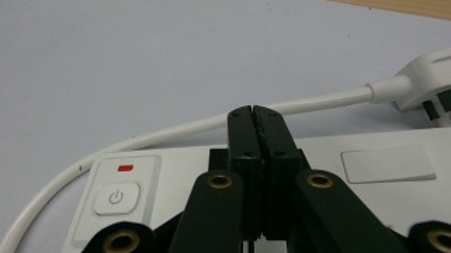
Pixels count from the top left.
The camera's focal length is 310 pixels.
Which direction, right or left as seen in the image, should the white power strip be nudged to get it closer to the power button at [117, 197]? left
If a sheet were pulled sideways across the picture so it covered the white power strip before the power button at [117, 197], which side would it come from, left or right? right
